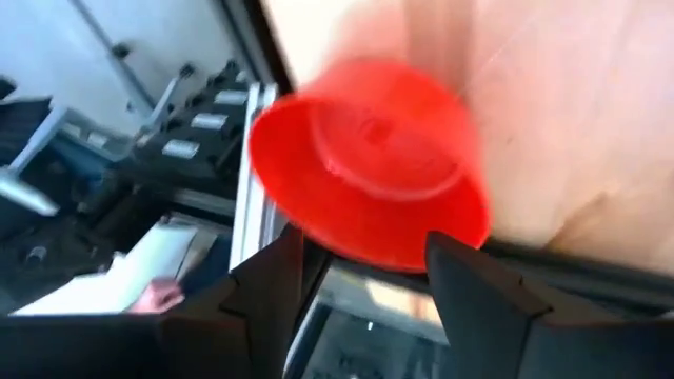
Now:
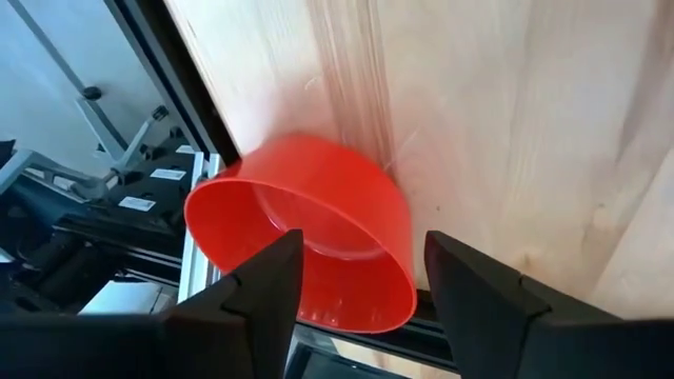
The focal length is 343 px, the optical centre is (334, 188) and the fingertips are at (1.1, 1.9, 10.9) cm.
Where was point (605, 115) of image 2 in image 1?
out of view
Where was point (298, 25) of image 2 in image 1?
out of view
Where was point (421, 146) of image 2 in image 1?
[504, 68]
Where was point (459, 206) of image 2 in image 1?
[534, 139]
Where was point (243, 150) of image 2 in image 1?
[301, 78]
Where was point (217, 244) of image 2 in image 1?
[276, 179]
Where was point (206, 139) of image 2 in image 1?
[263, 69]
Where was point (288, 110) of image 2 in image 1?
[354, 30]
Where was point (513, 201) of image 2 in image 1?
[600, 131]
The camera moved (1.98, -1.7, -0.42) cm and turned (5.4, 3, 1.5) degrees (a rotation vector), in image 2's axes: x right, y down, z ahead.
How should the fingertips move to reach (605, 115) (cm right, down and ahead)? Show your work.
In image 1: out of view, so can't triangulate
Depth by eye ≈ 10.4 cm
Right of the camera = (x - centre x) * depth / focal length = (605 - 334) * 10.4 / 343 = 8.2 cm
Down from the camera = (y - centre y) * depth / focal length = (115 - 188) * 10.4 / 343 = -2.2 cm
Offset = (right, down, depth) - fingertips = (8.2, -2.2, 10.4) - (1.1, 1.9, 10.9) = (7.1, -4.1, -0.5) cm
Would closing now pinch that exact spot? no
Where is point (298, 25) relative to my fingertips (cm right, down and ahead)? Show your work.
In image 1: out of view, so can't triangulate
Depth by eye ≈ 12.1 cm
Right of the camera = (x - centre x) * depth / focal length = (298 - 334) * 12.1 / 343 = -1.3 cm
Down from the camera = (y - centre y) * depth / focal length = (25 - 188) * 12.1 / 343 = -5.8 cm
Offset = (right, down, depth) - fingertips = (-1.3, -5.8, 12.1) - (1.1, 1.9, 10.9) = (-2.4, -7.7, 1.2) cm
Would closing now pinch that exact spot? no
